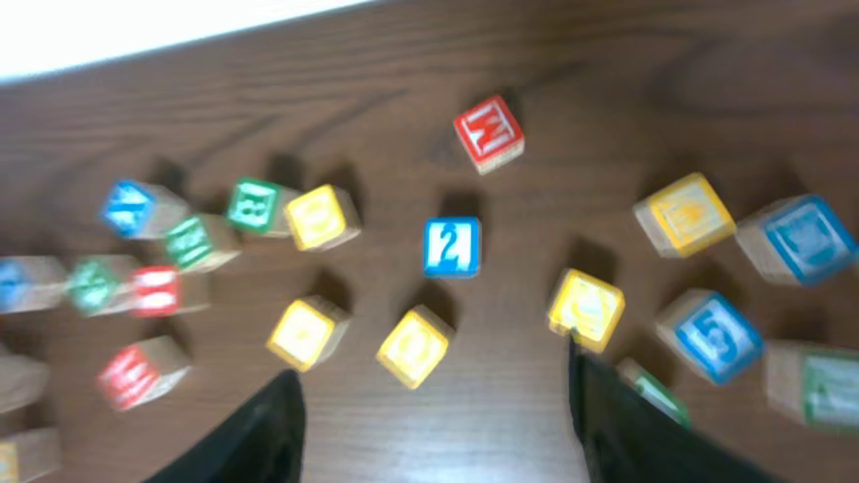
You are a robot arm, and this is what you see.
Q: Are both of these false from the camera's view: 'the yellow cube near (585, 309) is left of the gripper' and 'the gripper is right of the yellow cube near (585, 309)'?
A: yes
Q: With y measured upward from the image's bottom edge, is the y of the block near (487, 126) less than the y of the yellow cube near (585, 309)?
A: no
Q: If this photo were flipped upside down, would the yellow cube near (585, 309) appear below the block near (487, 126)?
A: no
